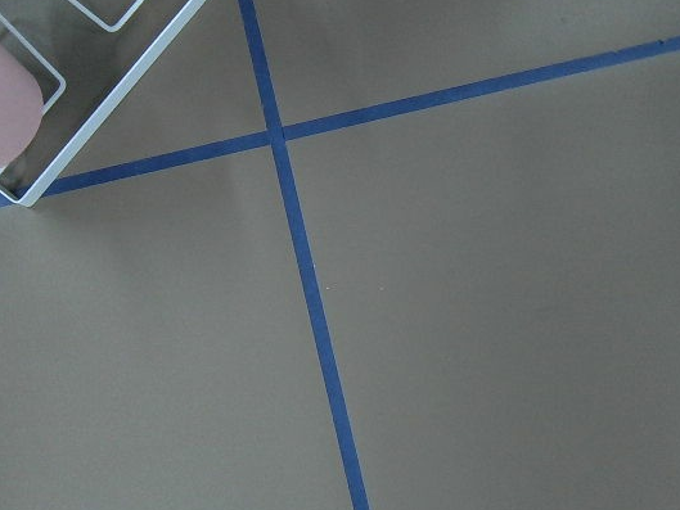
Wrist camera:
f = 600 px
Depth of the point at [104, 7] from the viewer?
15.9 inches
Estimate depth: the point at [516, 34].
15.8 inches
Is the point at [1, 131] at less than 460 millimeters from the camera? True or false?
True
